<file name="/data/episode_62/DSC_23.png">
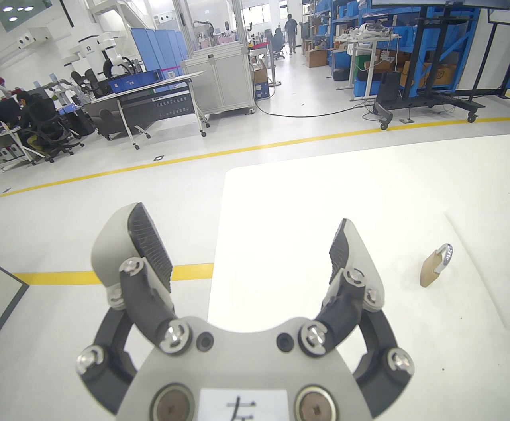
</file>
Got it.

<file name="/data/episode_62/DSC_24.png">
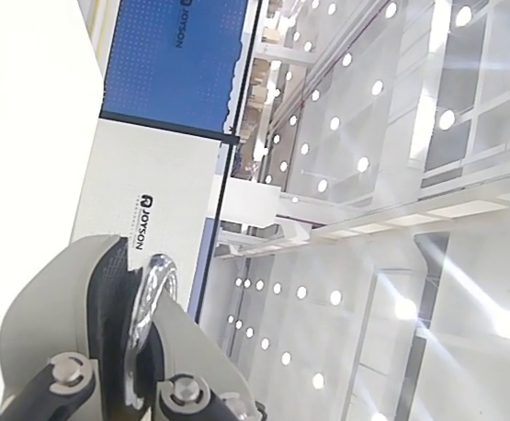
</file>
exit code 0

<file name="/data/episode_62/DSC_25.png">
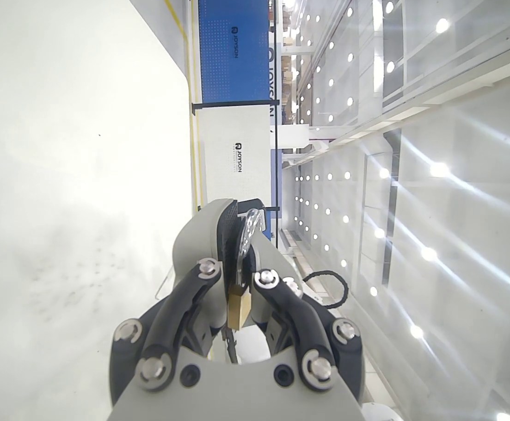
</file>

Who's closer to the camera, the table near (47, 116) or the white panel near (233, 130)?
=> the table
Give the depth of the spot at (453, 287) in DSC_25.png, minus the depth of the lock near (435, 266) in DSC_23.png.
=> 3.17 metres
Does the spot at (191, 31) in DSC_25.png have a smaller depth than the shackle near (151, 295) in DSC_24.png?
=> nope
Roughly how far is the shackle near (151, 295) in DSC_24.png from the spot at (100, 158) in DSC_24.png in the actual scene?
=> roughly 2.91 metres
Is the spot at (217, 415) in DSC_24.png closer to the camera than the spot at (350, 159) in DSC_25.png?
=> yep
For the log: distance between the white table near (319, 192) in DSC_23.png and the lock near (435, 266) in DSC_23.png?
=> roughly 0.23 metres
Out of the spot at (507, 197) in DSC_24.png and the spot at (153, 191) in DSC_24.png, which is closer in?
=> the spot at (153, 191) in DSC_24.png
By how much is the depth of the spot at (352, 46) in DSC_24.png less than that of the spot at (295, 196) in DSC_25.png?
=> 1.16 metres
